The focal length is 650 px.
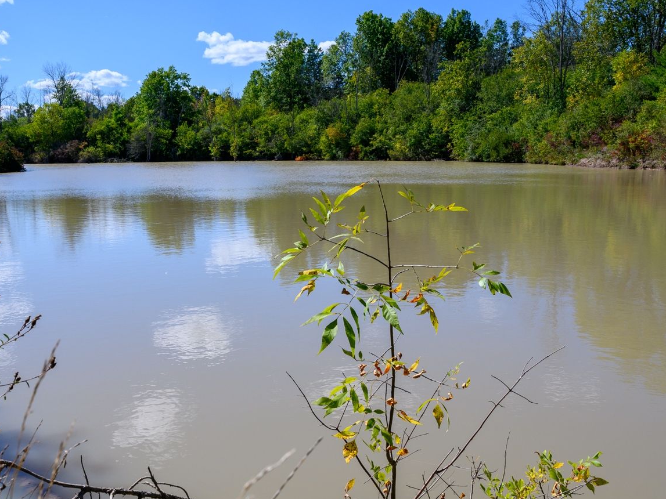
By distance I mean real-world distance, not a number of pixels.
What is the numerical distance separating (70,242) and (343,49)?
53472 mm

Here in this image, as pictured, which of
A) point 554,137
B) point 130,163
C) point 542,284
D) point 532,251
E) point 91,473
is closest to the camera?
point 91,473

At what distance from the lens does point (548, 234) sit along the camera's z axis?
9612mm

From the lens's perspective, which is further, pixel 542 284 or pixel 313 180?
pixel 313 180

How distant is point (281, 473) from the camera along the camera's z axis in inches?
115

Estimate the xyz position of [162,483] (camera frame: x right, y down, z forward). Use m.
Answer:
(-0.70, 0.96, 2.63)

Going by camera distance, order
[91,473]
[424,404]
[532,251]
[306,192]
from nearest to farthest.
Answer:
1. [424,404]
2. [91,473]
3. [532,251]
4. [306,192]

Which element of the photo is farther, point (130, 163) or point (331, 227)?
point (130, 163)

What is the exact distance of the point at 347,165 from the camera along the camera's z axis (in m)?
37.3

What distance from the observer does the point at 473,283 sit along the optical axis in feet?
21.4

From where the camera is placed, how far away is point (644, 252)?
8.10m

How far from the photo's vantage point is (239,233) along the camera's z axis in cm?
994

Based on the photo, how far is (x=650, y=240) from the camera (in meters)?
8.96

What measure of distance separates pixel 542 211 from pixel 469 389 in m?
9.11

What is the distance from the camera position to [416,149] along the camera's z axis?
4140 cm

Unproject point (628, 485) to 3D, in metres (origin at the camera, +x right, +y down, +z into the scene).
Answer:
(1.26, 1.01, 2.89)

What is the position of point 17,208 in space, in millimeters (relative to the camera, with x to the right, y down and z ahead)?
(-7107, -923, 14247)

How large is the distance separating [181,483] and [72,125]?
5375 centimetres

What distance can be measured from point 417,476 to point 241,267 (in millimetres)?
4723

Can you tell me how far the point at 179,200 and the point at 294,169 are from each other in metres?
17.5

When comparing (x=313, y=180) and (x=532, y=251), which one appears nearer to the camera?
(x=532, y=251)

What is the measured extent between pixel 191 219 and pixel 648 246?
7.43m

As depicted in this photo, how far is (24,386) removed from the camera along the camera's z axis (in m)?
3.95
